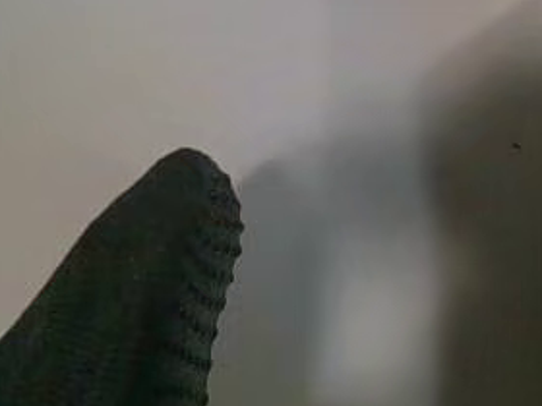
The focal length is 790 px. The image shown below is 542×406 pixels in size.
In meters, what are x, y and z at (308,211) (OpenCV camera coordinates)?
(0.006, 0.001, 0.123)

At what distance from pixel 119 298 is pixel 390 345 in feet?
0.174

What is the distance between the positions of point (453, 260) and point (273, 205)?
0.095 feet

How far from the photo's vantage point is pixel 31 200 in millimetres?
131

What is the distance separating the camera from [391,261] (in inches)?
4.65

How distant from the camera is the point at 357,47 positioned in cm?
13.1

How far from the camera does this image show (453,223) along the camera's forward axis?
0.118 m

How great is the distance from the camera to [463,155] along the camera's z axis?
0.398 ft

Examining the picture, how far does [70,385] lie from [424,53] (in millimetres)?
85

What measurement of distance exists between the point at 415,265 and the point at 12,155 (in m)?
0.069

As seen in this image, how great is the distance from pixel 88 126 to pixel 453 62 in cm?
6.2

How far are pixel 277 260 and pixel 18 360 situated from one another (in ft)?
0.190

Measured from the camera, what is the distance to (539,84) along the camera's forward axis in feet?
0.402

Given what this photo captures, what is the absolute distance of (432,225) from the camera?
119 mm

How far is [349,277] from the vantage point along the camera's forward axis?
11.9 centimetres

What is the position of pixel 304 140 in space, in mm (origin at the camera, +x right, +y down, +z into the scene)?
(6, -10, 127)

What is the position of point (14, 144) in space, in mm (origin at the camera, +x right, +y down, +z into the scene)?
(-43, -10, 137)

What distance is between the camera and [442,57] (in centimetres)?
12.8
